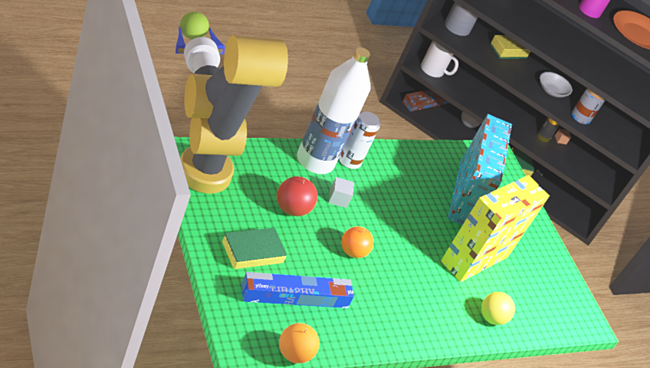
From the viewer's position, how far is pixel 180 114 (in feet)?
10.44

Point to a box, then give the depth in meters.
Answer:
(480, 167), 2.216 meters

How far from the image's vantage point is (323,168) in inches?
89.22

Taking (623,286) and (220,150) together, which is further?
(623,286)

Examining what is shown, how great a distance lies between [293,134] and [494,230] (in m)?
1.31

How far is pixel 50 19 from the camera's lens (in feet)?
10.81

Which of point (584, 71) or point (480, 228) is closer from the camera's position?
point (480, 228)

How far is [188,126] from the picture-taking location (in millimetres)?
3156

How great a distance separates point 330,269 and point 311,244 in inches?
2.75

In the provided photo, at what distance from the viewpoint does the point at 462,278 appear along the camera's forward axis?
85.59 inches

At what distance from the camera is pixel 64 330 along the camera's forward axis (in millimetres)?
2103

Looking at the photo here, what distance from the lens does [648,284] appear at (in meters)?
3.25

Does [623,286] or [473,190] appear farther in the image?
[623,286]

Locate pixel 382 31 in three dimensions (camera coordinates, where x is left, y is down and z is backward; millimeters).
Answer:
(-210, -562, -3834)

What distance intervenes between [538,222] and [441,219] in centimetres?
25.2

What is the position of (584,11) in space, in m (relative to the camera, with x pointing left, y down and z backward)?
(-0.753, -0.499, -3.026)

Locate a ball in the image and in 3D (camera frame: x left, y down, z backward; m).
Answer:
[497,308], at (-0.345, 0.249, -2.084)

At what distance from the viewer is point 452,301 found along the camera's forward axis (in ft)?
7.01

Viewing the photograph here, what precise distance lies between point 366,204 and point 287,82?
1273 millimetres
